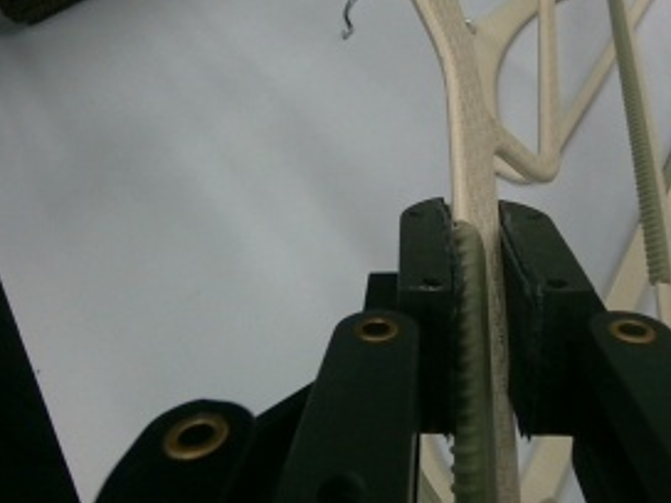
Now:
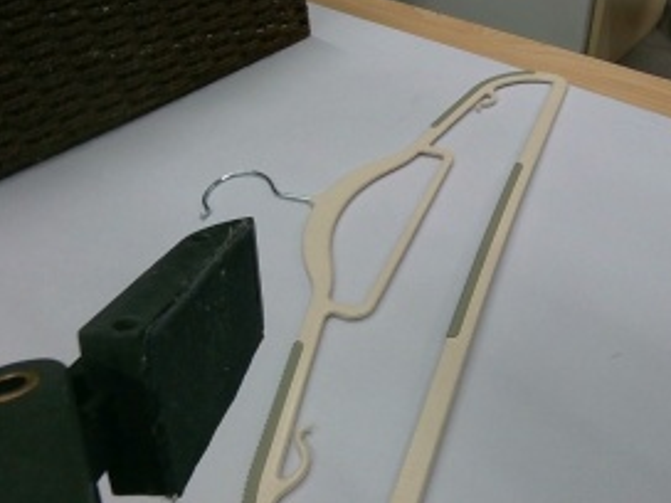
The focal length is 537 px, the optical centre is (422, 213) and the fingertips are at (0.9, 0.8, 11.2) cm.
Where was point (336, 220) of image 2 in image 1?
[506, 48]
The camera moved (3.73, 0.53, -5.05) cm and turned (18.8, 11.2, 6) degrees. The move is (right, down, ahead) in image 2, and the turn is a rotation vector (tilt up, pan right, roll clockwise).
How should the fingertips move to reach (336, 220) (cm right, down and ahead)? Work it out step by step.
In image 1: (506, 48)
Lens distortion: small
Corrected for the turn = (506, 48) rotated by (-18.8, -11.2, -6) degrees = (391, 228)
Disparity in x = 391 − 336 = 55 px
Pixels from centre = 391 − 422 = -31 px
Depth = (focal length × move right − pixels from centre × move ahead) / disparity = (537 × 3.73 − (-31) × (-5.05)) / 55 = (2003.01 − 156.55) / 55 = 1846.46 / 55 = 33.6 cm
Right of the camera = (x − centre x) × depth / focal length = (336 − 422) × 33.6 / 537 = -5.4 cm
Down from the camera = (y − centre y) × depth / focal length = (220 − 213) × 33.6 / 537 = 0.4 cm
From the fingertips = (right, down, depth) − fingertips = (-5.4, 0.4, 33.6) − (0.9, 0.8, 11.2) = (-6.3, -0.4, 22.4) cm
Is that point where the fingertips would close? no
